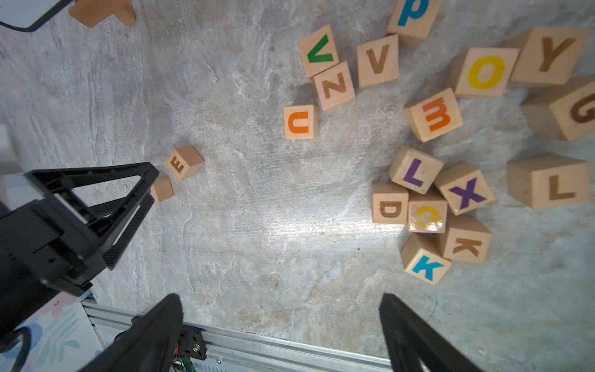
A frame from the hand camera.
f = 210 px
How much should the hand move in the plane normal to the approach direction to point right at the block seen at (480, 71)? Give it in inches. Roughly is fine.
The gripper should go 5 in to the right and 4 in up.

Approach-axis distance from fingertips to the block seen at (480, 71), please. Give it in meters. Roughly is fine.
About 0.11 m, forward only.

